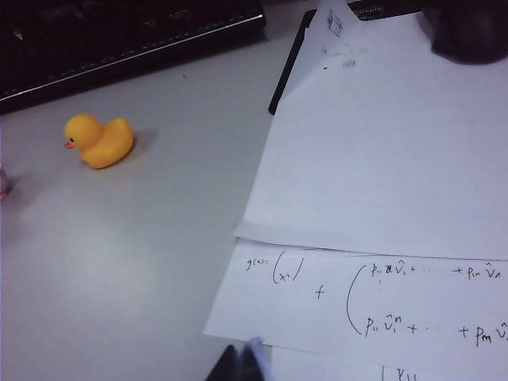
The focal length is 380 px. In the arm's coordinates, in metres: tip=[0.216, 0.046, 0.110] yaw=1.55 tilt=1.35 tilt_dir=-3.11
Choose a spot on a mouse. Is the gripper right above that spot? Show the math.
Mouse: at (471, 29)
Spot straight below the gripper: below the image
Gap right in the image: about 0.154 m
Gap up in the image: about 0.284 m
Image right, in the arm's axes = (cos(yaw), sin(yaw)) = (cos(1.55), sin(1.55)) = (0.021, 1.000)
Image up, in the arm's axes = (-sin(yaw), cos(yaw)) = (-1.000, 0.021)
Move = gap right * image right + gap up * image up = 0.154 * (0.021, 1.000) + 0.284 * (-1.000, 0.021) = (-0.281, 0.160) m
Goal = tip + move = (0.216, 0.046) + (-0.281, 0.160) = (-0.065, 0.206) m
Distance to move = sqrt((-0.281)^2 + 0.160^2) = 0.323 m
Lined up (within 0.02 m)? 0.323 >= 0.02, so no
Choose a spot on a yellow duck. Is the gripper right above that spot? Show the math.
Yellow duck: at (99, 140)
Spot straight below the gripper: below the image
Gap right in the image: about -0.160 m
Gap up in the image: about 0.219 m
Image right, in the arm's axes = (cos(yaw), sin(yaw)) = (cos(1.55), sin(1.55)) = (0.021, 1.000)
Image up, in the arm's axes = (-sin(yaw), cos(yaw)) = (-1.000, 0.021)
Move = gap right * image right + gap up * image up = -0.160 * (0.021, 1.000) + 0.219 * (-1.000, 0.021) = (-0.222, -0.155) m
Goal = tip + move = (0.216, 0.046) + (-0.222, -0.155) = (-0.006, -0.109) m
Distance to move = sqrt((-0.222)^2 + (-0.155)^2) = 0.271 m
Lined up (within 0.02 m)? 0.271 >= 0.02, so no
